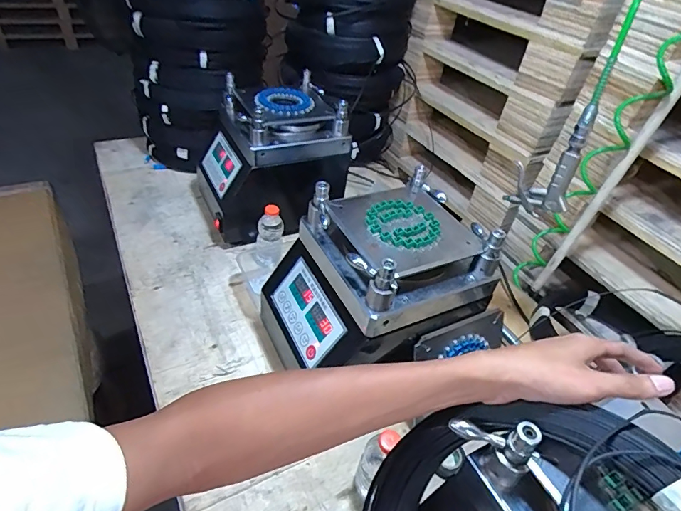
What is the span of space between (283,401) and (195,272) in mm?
586

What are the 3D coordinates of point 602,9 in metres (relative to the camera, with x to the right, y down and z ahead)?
(0.481, -0.452, 0.774)

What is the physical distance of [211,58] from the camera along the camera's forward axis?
97.1 centimetres

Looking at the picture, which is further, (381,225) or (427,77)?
(427,77)

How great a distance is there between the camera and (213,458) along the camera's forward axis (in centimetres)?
31.2

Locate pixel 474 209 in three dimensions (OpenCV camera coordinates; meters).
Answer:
(0.376, -0.128, 1.180)

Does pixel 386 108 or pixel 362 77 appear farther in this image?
pixel 386 108

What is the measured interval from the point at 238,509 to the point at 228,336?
0.28 m

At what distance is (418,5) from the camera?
44.51 inches

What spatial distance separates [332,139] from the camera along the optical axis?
86.2 centimetres

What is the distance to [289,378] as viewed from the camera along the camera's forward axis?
13.54 inches

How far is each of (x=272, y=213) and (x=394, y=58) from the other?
63.0 centimetres

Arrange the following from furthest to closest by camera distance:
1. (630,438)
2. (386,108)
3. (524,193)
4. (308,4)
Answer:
(386,108) > (308,4) > (524,193) > (630,438)

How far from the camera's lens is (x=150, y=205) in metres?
1.01

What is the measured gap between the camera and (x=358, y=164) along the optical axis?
4.169 feet

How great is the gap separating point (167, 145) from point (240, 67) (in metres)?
0.28

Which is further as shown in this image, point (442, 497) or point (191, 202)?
point (191, 202)

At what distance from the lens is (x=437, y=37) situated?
120.5cm

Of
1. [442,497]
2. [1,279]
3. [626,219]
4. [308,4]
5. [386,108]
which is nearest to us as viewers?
[442,497]

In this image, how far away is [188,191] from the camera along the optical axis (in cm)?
105.8

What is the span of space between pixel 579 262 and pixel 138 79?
1.08 metres

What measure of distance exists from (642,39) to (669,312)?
492mm

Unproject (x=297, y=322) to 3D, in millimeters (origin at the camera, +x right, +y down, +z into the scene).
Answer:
(-64, 99, 626)
